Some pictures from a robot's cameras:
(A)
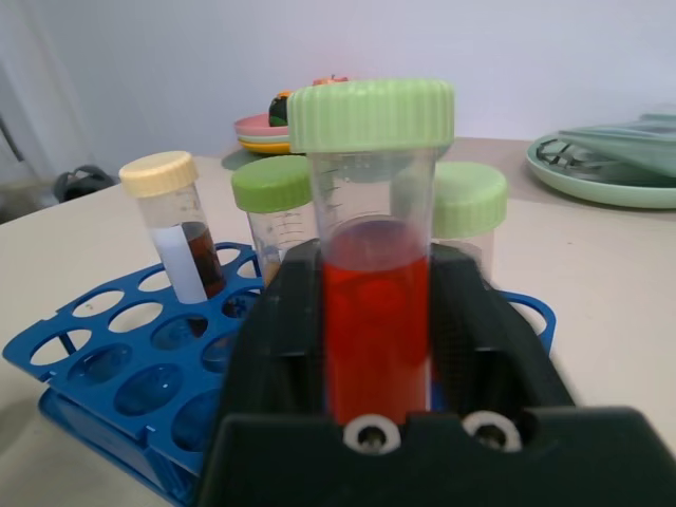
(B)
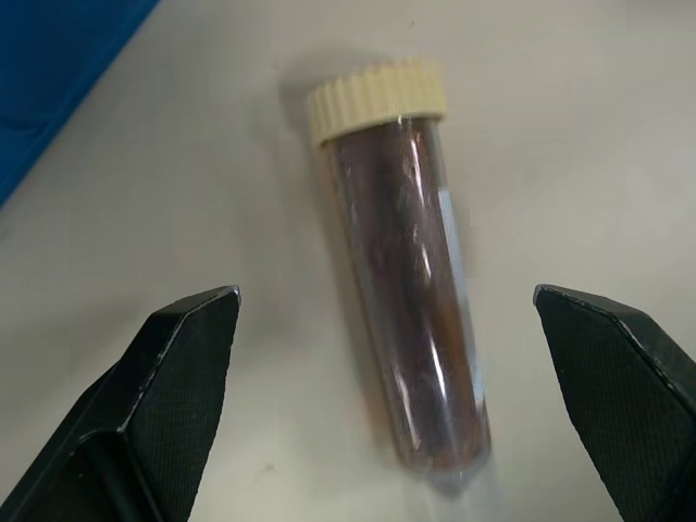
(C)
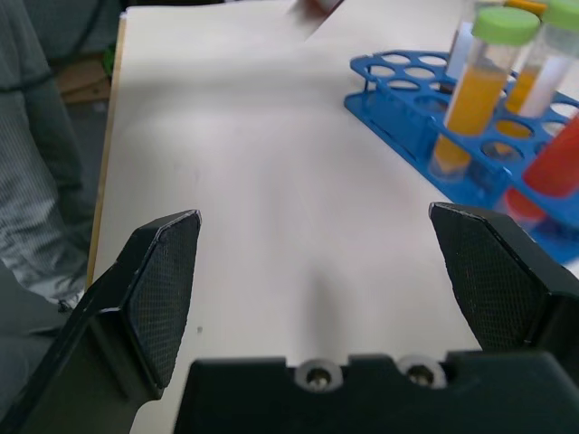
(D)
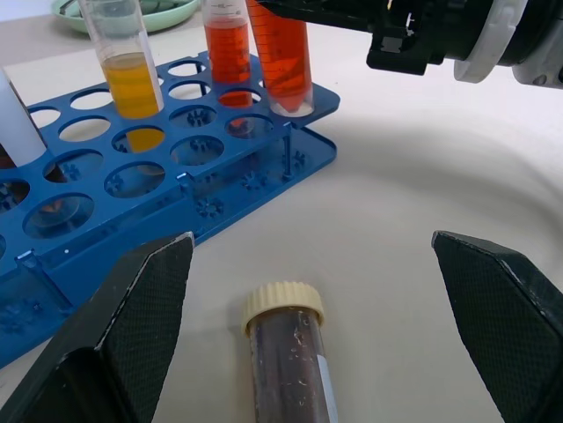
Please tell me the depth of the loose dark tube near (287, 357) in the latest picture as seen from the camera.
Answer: Approx. 5.0 inches.
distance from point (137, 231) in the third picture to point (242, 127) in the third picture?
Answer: Approx. 10.5 inches.
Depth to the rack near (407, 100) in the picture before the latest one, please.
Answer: Approx. 10.9 inches.
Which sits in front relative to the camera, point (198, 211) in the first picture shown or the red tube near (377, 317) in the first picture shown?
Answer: The red tube near (377, 317) in the first picture shown.
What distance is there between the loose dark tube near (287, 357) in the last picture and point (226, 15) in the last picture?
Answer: Approx. 7.8 inches.
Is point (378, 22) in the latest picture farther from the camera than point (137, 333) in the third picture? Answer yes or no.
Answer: Yes.
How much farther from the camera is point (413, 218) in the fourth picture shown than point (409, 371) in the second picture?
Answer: 3.5 inches.
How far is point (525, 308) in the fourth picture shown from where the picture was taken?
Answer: Approx. 2.5 inches.
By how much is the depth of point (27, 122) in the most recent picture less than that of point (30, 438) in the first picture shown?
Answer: 1.6 inches.
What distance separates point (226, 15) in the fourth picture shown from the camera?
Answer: Approx. 8.4 inches.
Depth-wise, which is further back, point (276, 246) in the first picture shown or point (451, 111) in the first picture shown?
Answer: Point (276, 246) in the first picture shown.
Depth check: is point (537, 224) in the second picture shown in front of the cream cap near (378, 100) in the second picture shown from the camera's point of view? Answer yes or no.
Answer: No.
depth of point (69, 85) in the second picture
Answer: Approx. 4.9 inches.
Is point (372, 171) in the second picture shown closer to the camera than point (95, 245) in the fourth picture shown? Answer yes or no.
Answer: Yes.
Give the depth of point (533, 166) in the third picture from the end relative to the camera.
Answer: Approx. 5.1 inches.
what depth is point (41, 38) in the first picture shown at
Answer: Approx. 44.0 inches.
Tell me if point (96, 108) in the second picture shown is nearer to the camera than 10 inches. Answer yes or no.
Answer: Yes.
